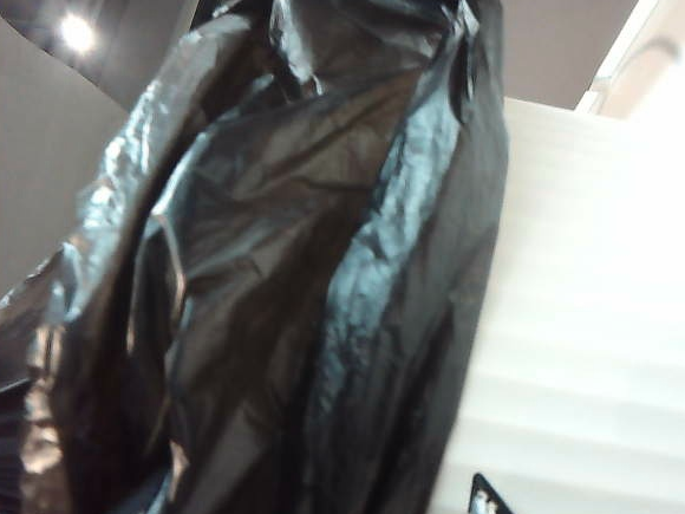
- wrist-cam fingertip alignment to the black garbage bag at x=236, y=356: Left by 17 mm, then up by 15 mm.
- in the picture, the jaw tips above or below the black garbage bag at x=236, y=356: Below.
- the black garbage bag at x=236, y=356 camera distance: 101 mm.
